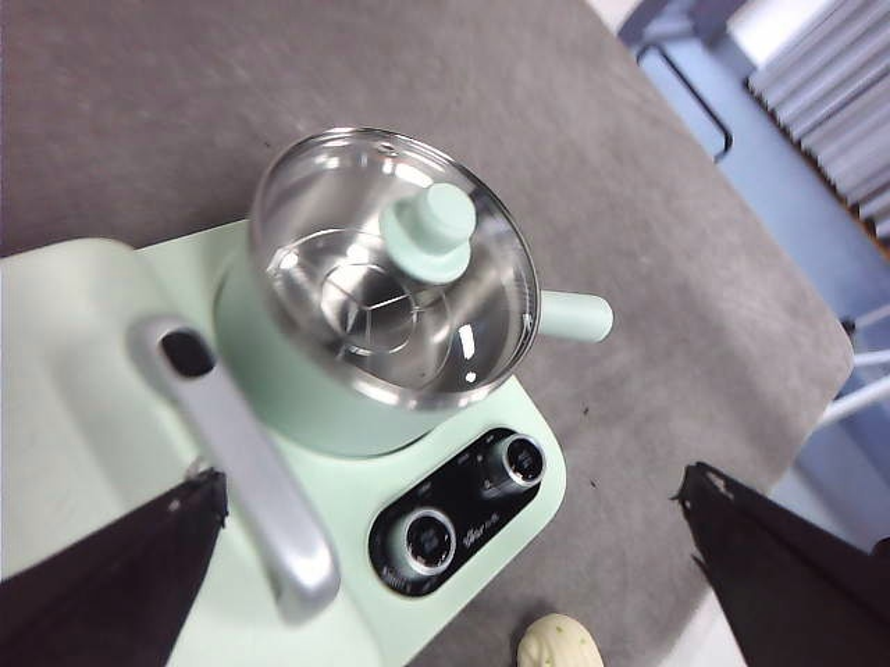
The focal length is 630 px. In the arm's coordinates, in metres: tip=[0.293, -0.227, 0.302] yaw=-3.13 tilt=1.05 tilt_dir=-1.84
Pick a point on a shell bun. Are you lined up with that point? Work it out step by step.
Shell bun: at (561, 642)
Where the gripper would land if lowered straight down: (259, 646)
Gap right in the picture ≈ 0.202 m
Gap up in the picture ≈ 0.029 m
Picture right, in the arm's axes = (cos(yaw), sin(yaw)) = (cos(-3.13), sin(-3.13)) = (-1.000, -0.012)
Picture up, in the arm's axes = (-sin(yaw), cos(yaw)) = (0.012, -1.000)
Move = gap right × picture right + gap up × picture up = 0.202 × (-1.000, -0.012) + 0.029 × (0.012, -1.000) = (-0.202, -0.031) m
Goal = tip + move = (0.293, -0.227) + (-0.202, -0.031) = (0.091, -0.258) m
Distance to move = √((-0.202)² + (-0.031)²) = 0.204 m
Lined up (within 0.02 m)? 0.204 ≥ 0.02, so no
